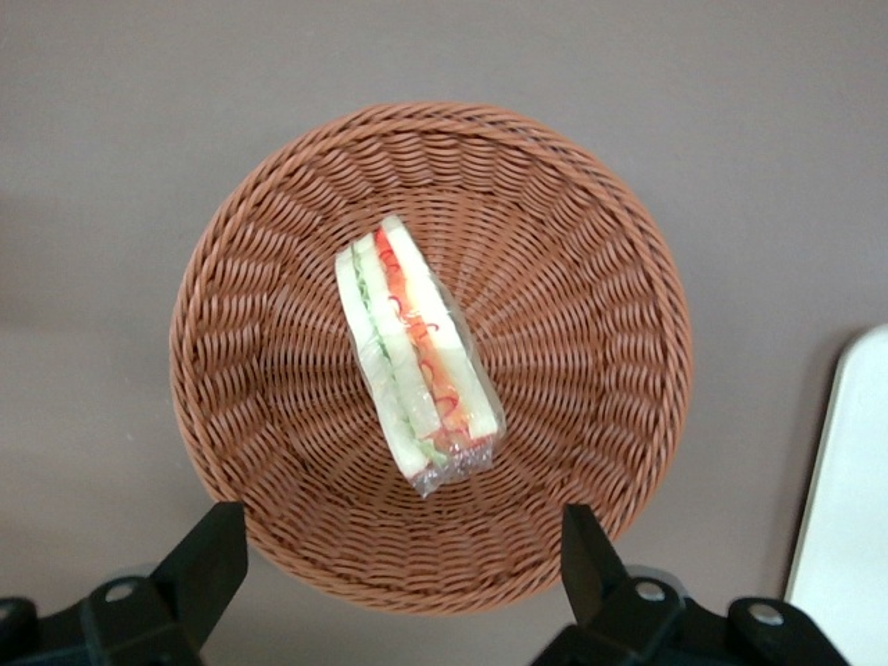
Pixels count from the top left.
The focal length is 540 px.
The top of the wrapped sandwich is 13.3 centimeters above the work surface.
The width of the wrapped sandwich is 5.2 centimeters.
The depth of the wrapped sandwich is 23.2 centimeters.
